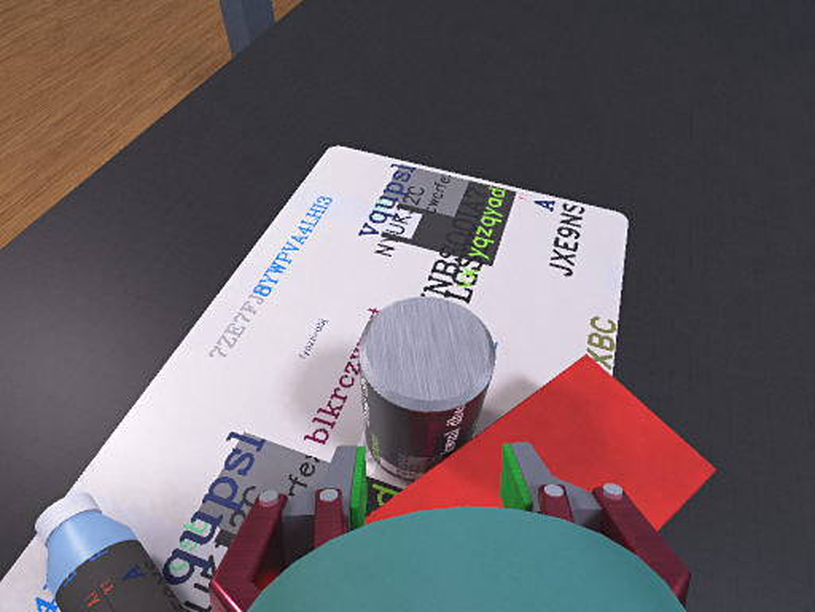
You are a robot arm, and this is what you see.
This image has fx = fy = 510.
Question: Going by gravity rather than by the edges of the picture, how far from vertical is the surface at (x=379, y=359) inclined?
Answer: approx. 90°

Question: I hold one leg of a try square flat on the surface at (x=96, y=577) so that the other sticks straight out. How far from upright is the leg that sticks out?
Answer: approx. 5°

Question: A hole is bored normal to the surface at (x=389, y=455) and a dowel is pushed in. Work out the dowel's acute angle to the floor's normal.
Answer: approx. 90°

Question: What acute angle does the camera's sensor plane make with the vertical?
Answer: approx. 52°

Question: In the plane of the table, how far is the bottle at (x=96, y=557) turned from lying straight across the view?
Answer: approx. 44°

